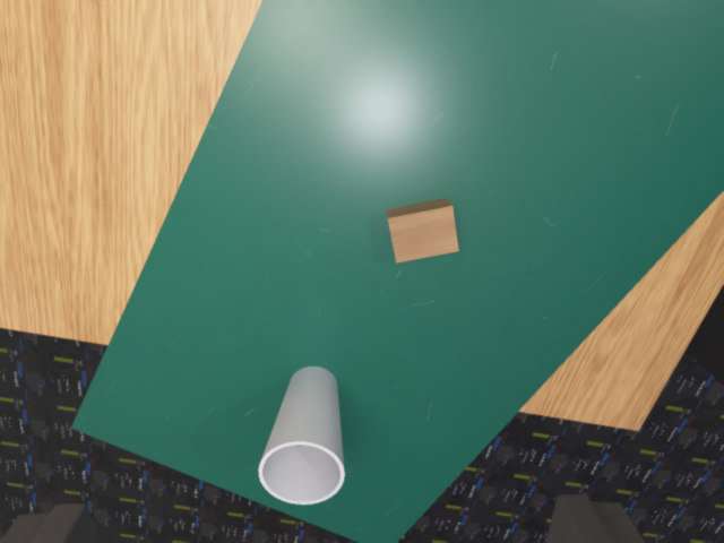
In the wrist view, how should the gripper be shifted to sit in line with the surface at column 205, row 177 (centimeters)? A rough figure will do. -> left: 11 / up: 0
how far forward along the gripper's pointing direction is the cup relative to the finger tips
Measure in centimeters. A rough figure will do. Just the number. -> 24
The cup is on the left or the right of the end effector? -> left
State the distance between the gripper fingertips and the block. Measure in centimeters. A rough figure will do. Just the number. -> 32
